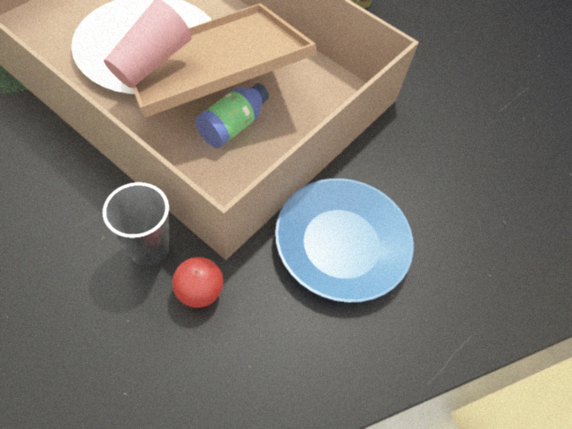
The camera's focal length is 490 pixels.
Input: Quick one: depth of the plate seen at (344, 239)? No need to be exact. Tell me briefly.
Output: The plate seen at (344, 239) sits 666 millimetres from the camera.
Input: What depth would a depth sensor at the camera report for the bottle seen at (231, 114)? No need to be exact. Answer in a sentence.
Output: The distance from the camera to the bottle seen at (231, 114) is 696 millimetres.
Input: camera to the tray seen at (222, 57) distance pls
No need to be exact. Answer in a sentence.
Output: Seen from the camera, the tray seen at (222, 57) lies at a depth of 719 millimetres.
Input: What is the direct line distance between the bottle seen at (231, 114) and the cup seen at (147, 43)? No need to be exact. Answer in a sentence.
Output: The vector from the bottle seen at (231, 114) to the cup seen at (147, 43) has a length of 143 millimetres.
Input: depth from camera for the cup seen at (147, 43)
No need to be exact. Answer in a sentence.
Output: The range from the camera to the cup seen at (147, 43) is 650 millimetres.
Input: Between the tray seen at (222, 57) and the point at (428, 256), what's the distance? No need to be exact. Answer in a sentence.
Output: The distance separating the tray seen at (222, 57) and the point at (428, 256) is roughly 411 millimetres.
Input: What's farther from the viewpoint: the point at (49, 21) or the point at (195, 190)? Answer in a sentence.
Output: Out of the point at (49, 21) and the point at (195, 190), the one further from the camera is the point at (49, 21).
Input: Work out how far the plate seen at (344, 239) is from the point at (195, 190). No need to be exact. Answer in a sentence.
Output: The plate seen at (344, 239) and the point at (195, 190) sit about 224 millimetres from each other.
